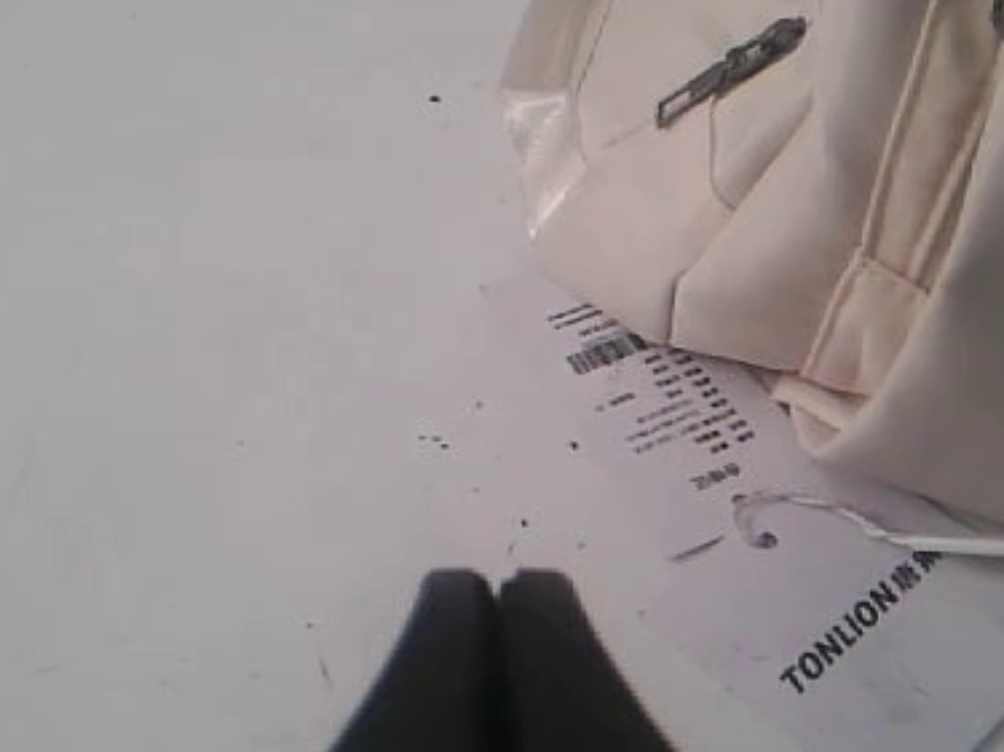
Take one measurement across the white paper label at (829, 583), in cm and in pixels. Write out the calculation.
True size ~ 14.1 cm
Edges: (520, 342), (1003, 719)
Size in the image = sqrt((1003 - 520)**2 + (719 - 342)**2) = 613 px
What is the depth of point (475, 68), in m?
0.454
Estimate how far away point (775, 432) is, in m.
0.302
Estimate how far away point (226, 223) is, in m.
0.391
